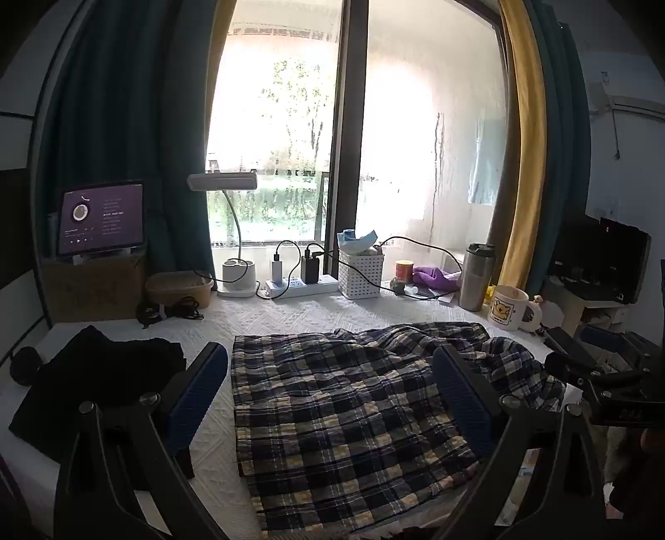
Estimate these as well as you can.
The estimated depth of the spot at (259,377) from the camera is 0.35 meters.
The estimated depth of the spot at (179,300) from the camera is 0.47 meters.
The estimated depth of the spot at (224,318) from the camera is 0.50 meters.
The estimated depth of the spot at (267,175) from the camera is 0.65 meters.
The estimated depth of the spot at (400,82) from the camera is 0.62 meters.
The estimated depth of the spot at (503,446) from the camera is 0.04 meters.
